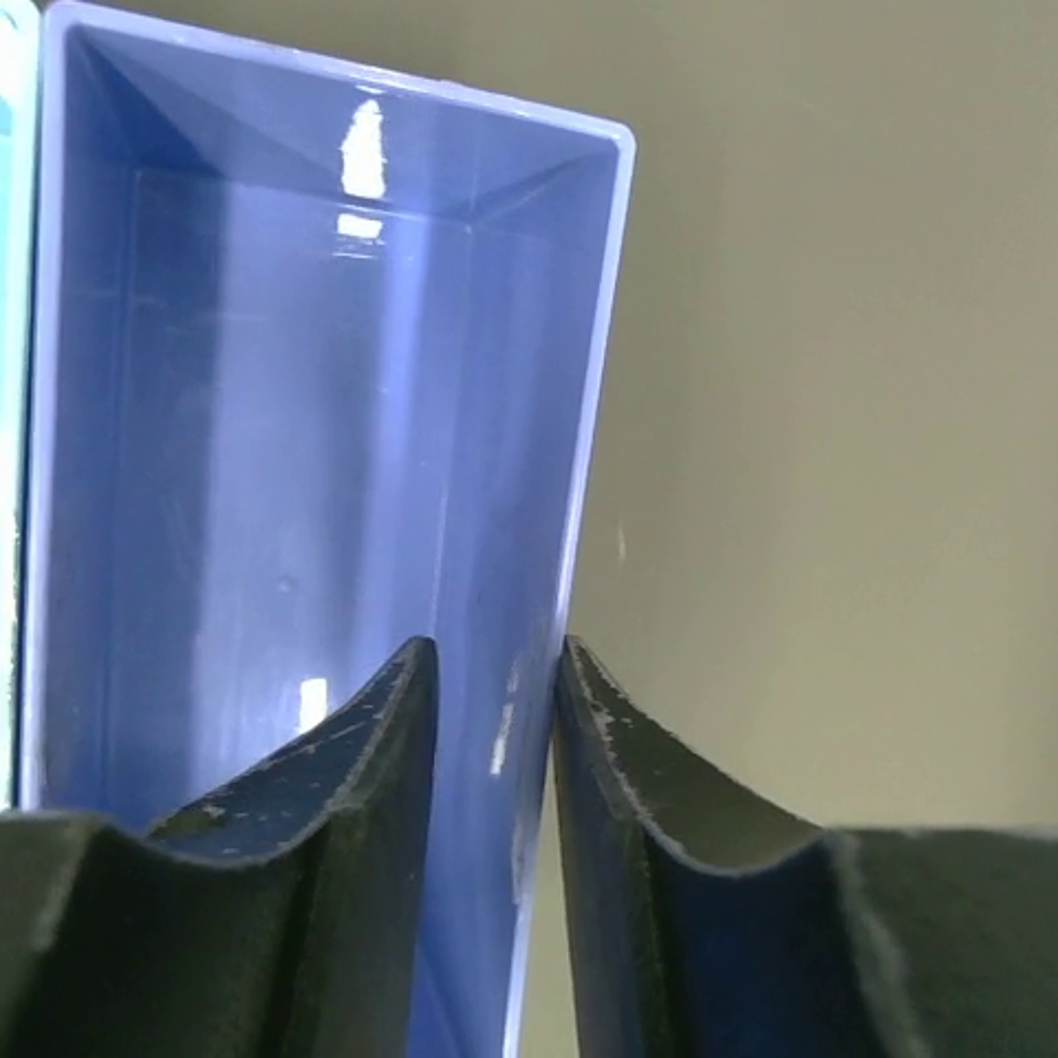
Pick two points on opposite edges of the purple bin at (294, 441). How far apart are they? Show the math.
Real size: about 7.4 cm
Edges: (28, 500), (572, 572)
Apparent size = sqrt((572 - 28)^2 + (572 - 500)^2) = 549 px
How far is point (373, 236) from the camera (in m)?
0.17
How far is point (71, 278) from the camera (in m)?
0.12
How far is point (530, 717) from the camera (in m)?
0.14
